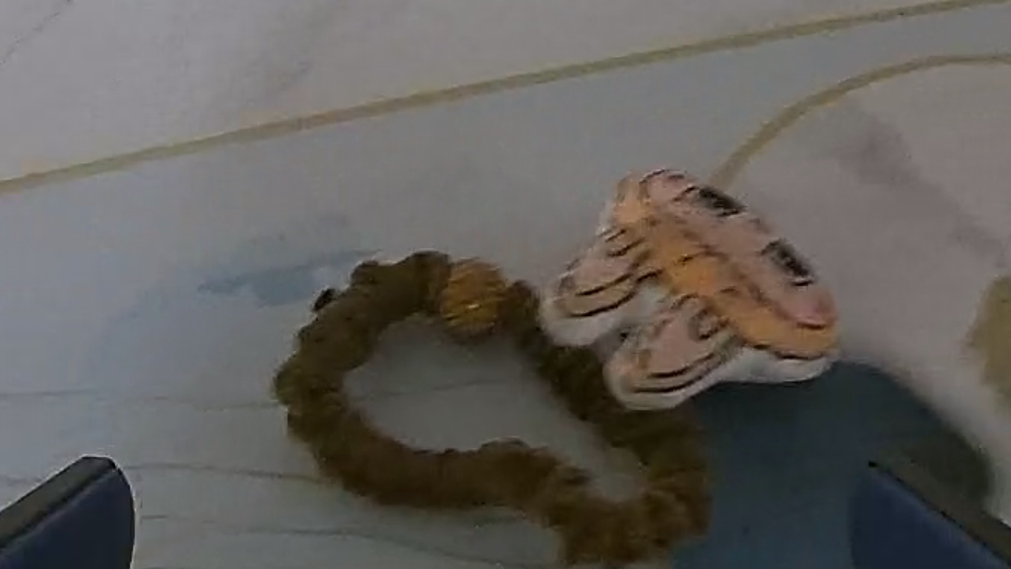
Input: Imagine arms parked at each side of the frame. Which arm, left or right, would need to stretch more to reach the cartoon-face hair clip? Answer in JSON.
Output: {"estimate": "left"}
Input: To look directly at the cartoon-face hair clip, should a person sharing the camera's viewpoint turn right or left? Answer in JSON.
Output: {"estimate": "right"}
